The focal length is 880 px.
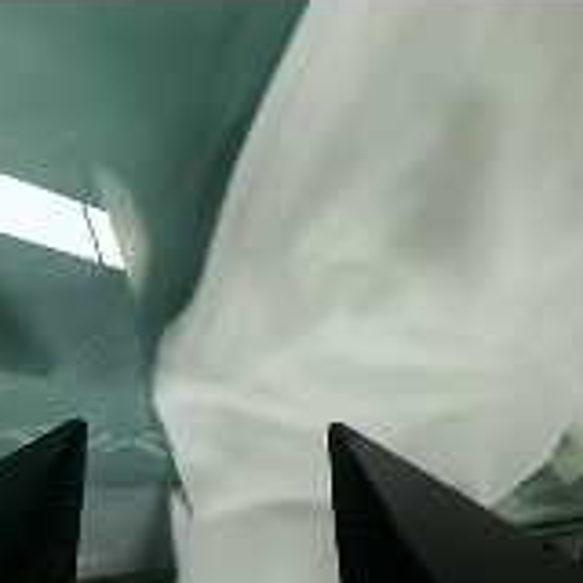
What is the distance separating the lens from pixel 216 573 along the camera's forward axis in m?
0.330

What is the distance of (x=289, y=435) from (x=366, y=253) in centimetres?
7.6

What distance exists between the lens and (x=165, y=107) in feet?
0.469

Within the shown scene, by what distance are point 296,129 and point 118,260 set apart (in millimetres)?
42

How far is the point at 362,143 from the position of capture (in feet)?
0.584

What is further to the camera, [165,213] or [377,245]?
[377,245]

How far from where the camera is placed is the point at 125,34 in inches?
5.06

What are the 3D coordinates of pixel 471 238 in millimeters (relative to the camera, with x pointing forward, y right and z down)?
(227, 46, -13)

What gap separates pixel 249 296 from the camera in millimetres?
198

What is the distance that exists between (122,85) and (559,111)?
11.1 centimetres

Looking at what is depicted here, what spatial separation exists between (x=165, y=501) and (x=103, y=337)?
0.310ft

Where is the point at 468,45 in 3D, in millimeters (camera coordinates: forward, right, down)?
(169, 33, -46)

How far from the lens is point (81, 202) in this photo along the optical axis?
0.149m

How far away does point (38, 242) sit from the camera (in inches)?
5.96

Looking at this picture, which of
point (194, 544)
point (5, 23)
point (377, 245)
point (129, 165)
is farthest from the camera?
point (194, 544)

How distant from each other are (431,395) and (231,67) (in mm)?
172

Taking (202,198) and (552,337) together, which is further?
(552,337)

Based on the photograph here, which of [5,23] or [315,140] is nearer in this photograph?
[5,23]

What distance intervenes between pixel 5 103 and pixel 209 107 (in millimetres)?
35

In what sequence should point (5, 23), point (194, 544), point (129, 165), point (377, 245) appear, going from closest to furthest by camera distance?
point (5, 23)
point (129, 165)
point (377, 245)
point (194, 544)

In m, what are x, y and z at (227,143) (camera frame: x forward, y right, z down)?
(0.157, -0.011, -0.026)

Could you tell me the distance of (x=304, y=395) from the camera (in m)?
0.243

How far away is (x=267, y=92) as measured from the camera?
0.501 ft
